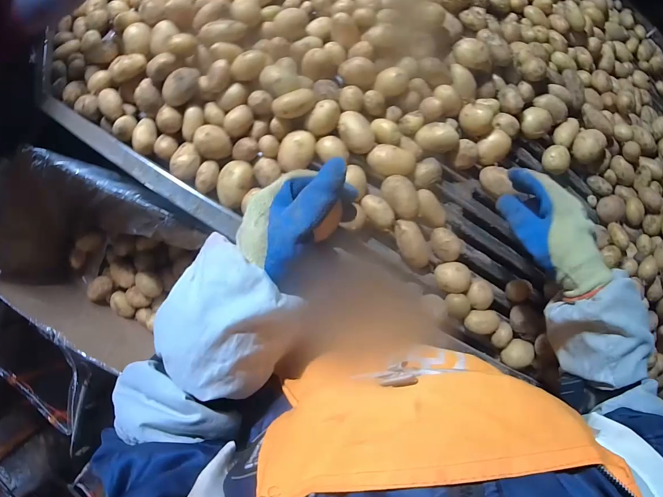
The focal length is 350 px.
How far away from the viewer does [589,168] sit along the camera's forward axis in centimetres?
45.8

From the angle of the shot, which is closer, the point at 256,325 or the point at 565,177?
the point at 256,325

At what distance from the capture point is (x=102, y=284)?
1.947 ft

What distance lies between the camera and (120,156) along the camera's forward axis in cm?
38.6

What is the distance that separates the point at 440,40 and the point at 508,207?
0.878 feet

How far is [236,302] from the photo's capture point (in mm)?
254

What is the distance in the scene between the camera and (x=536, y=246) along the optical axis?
1.035ft

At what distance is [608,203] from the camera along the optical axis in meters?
0.45

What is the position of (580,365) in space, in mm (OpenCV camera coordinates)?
(258, 126, 280)

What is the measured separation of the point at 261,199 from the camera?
302 mm

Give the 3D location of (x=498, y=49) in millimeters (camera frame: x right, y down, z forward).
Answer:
(249, -294, 412)

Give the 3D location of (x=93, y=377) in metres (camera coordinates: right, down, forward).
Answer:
(-0.447, 0.248, 0.507)

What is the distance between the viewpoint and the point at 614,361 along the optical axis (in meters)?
0.25

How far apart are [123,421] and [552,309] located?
1.437ft

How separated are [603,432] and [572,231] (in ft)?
0.65

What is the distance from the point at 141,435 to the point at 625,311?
1.486ft

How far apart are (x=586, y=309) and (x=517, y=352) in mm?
188

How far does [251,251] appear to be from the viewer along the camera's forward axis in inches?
11.06

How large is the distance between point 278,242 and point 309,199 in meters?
0.04
